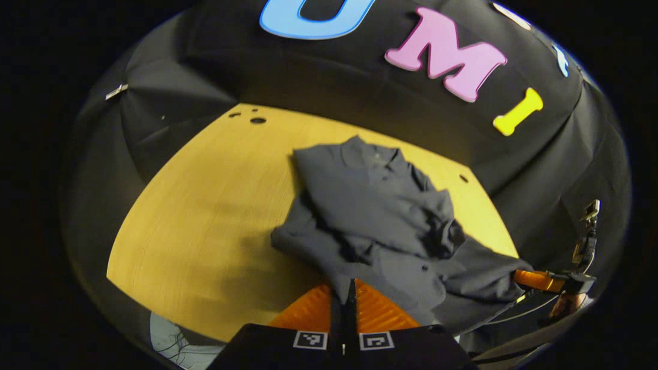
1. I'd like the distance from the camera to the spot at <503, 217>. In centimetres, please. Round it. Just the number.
61
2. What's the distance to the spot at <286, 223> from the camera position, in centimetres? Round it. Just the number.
31
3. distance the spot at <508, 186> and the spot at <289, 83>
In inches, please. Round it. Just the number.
44
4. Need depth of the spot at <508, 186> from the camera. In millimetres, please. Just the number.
661
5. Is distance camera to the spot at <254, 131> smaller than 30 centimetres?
No.
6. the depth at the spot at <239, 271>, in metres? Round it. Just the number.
0.24
